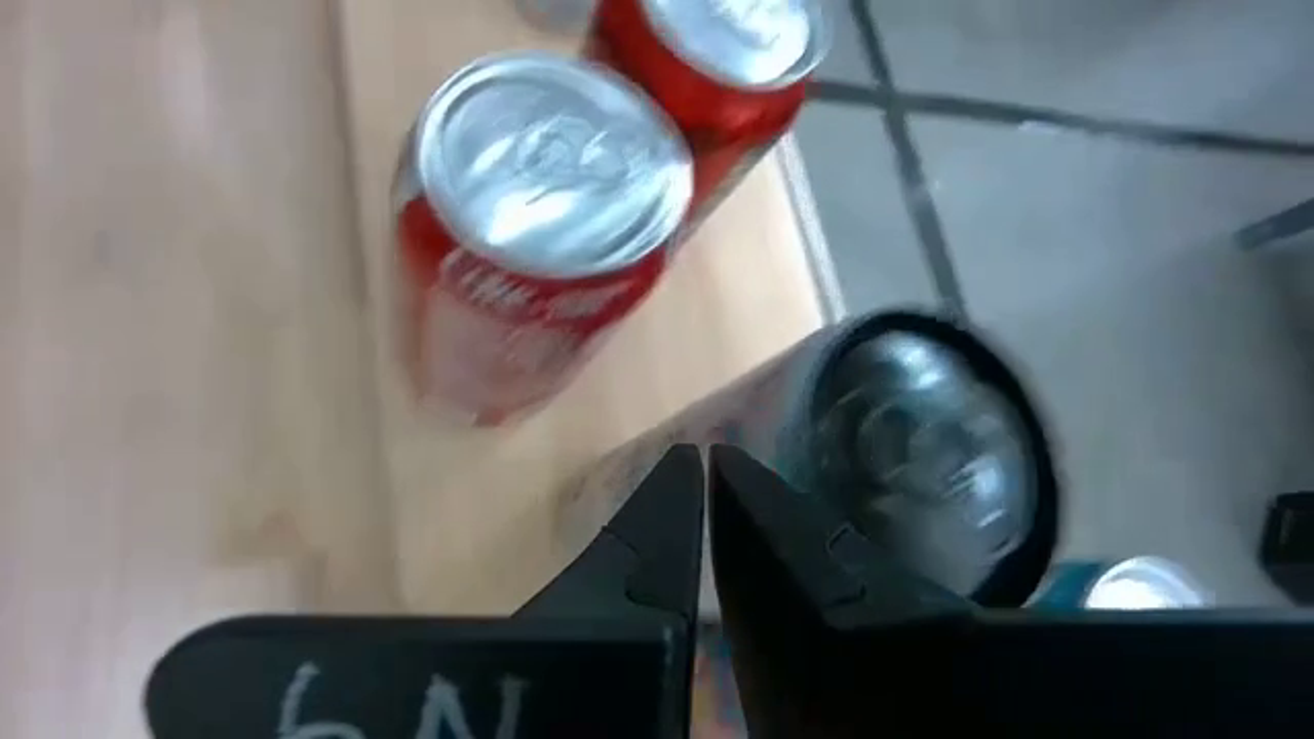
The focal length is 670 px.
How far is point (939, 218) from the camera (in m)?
1.665
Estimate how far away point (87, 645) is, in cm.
21.6
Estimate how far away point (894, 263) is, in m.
1.560
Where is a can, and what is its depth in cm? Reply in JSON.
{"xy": [545, 171], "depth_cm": 13.4}
